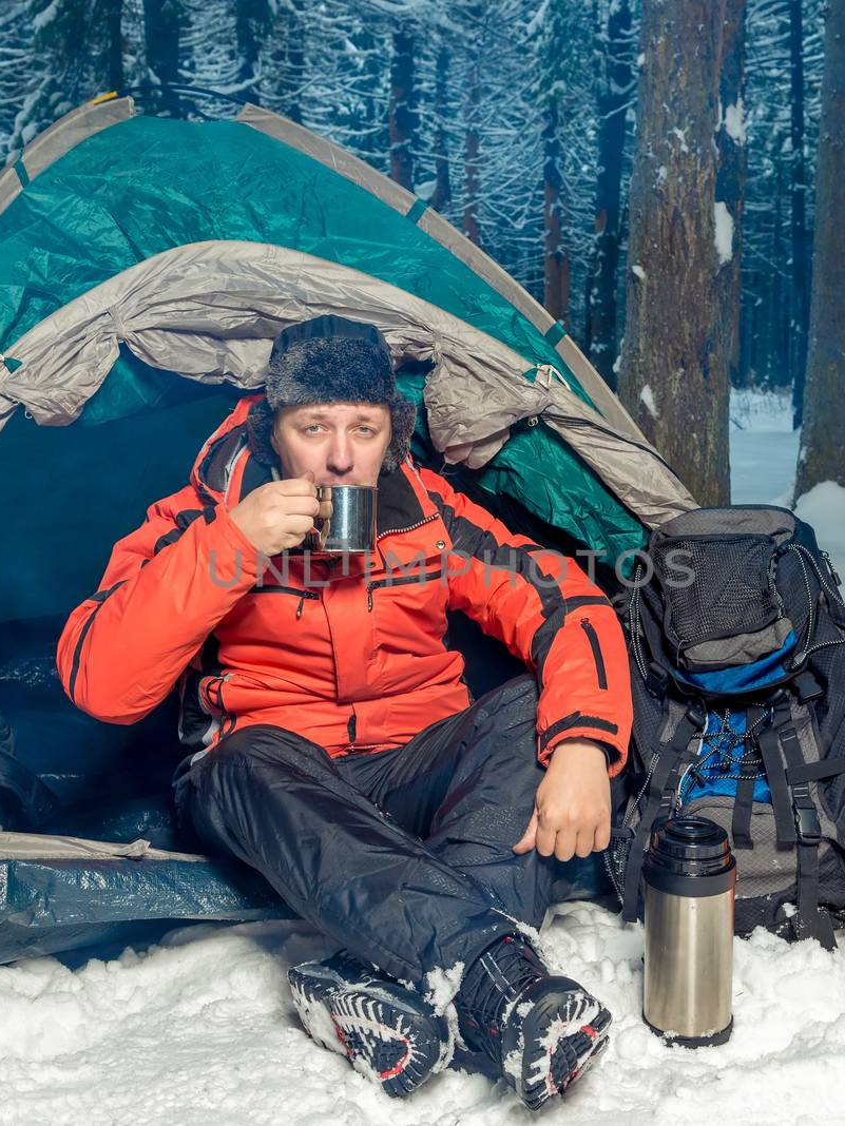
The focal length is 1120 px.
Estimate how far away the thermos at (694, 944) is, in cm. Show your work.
Edges: (689, 815), (689, 1046)
Physical span parallel to the image plane ~ 37.6 cm
Apparent span = 1046 - 815 = 231 px
Distance = focal length * physical span / apparent span = 1120 * 37.6 / 231 = 182.3 cm
